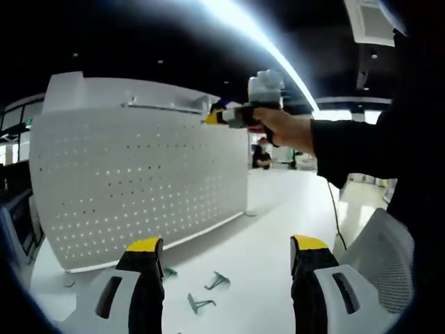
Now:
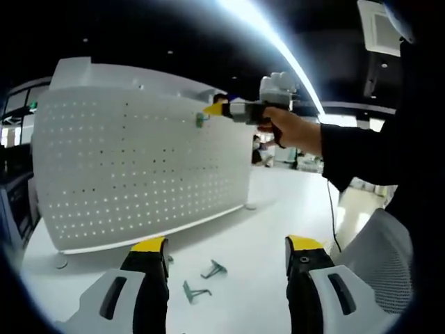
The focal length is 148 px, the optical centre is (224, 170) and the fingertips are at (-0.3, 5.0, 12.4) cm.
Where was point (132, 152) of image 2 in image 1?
[128, 171]
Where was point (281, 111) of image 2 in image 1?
[272, 111]
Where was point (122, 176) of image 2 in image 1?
[120, 195]
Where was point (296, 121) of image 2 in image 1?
[288, 119]
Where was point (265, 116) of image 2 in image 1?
[257, 118]
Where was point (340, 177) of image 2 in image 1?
[336, 174]
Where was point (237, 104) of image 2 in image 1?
[229, 111]
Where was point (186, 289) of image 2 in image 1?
[191, 301]
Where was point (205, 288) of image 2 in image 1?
[209, 299]
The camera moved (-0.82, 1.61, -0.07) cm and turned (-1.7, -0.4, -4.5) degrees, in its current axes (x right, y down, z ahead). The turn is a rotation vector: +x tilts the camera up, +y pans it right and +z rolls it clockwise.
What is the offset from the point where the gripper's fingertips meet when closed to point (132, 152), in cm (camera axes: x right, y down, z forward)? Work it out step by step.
Same point in image 1: (128, 171)
Lens distortion: too large to triangulate
Depth by eye ~ 27.8 cm
Right of the camera ~ -20.3 cm
Down from the camera ~ -3.8 cm
From the fingertips = (right, down, depth) - fingertips = (-20.3, -3.8, 27.8) - (-0.3, 5.0, 12.4) = (-20.0, -8.8, 15.4) cm
Between the fingers? no
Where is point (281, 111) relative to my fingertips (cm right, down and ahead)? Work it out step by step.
Same point in image 1: (272, 111)
Lens distortion: too large to triangulate
Depth by eye ~ 24.4 cm
Right of the camera ~ 10.6 cm
Down from the camera ~ -10.8 cm
From the fingertips = (right, down, depth) - fingertips = (10.6, -10.8, 24.4) - (-0.3, 5.0, 12.4) = (10.9, -15.8, 12.0) cm
Between the fingers? no
